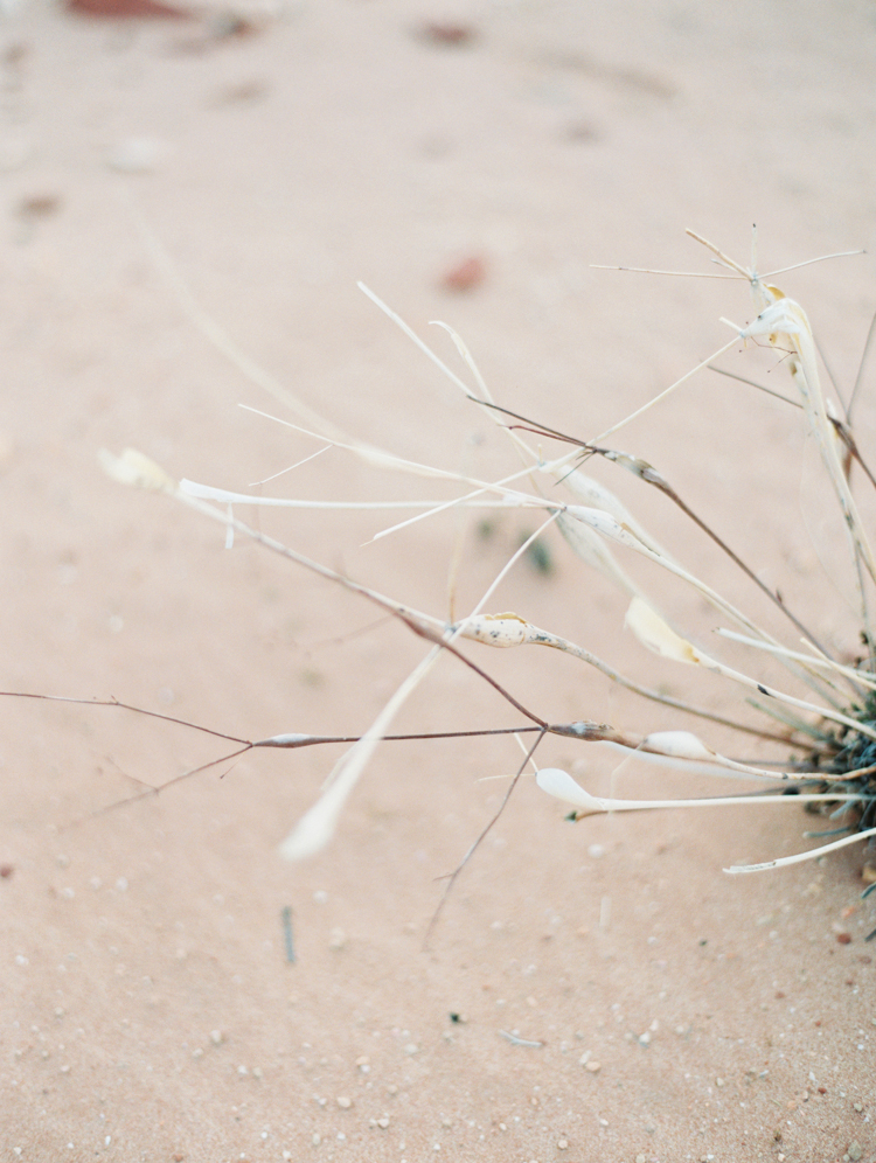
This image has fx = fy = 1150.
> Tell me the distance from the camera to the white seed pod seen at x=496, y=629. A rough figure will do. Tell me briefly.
36 centimetres from the camera.
